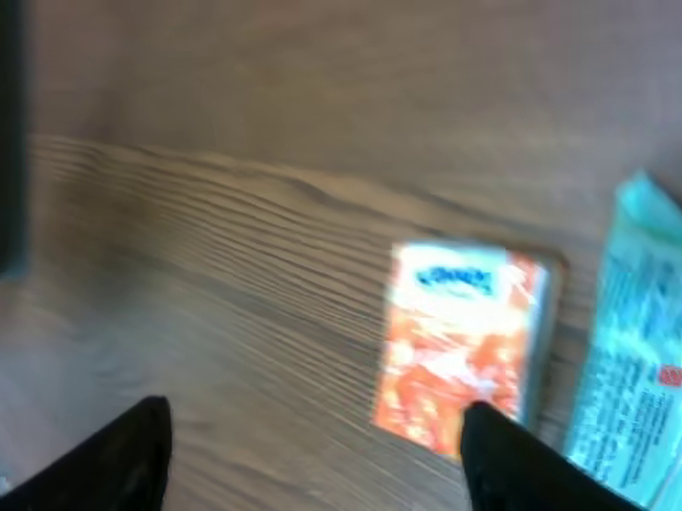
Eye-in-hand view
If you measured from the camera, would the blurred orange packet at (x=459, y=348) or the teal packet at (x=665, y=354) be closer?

teal packet

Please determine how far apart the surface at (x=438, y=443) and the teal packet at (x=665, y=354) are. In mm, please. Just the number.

76

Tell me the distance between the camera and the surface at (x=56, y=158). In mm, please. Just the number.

394

